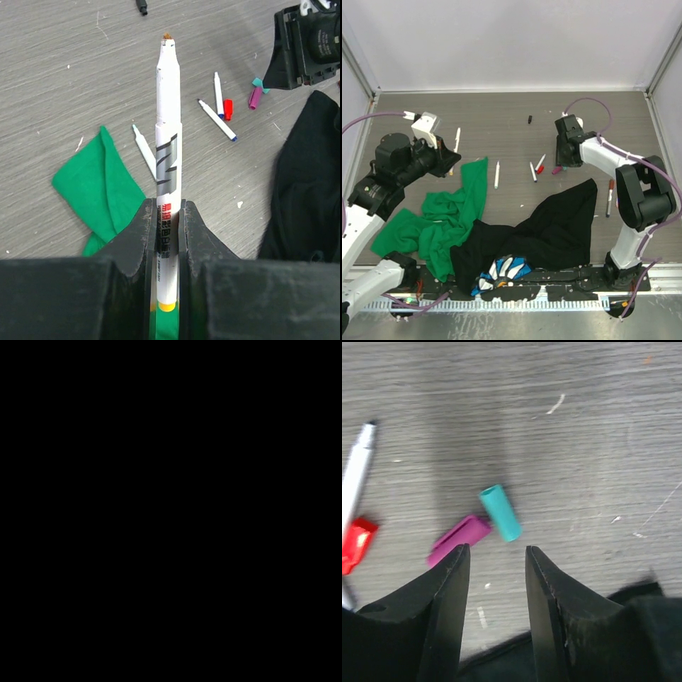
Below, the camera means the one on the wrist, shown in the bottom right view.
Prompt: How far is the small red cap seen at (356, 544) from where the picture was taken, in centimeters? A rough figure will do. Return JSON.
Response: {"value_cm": 17}

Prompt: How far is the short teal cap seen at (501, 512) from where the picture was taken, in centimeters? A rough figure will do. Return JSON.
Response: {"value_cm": 16}

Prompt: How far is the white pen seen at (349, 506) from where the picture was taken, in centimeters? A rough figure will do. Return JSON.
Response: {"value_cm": 16}

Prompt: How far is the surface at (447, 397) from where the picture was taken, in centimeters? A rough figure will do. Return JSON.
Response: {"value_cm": 15}

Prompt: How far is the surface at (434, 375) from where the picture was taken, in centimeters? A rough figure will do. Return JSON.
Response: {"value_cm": 15}

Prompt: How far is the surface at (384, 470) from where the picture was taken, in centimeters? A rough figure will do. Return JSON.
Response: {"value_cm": 16}

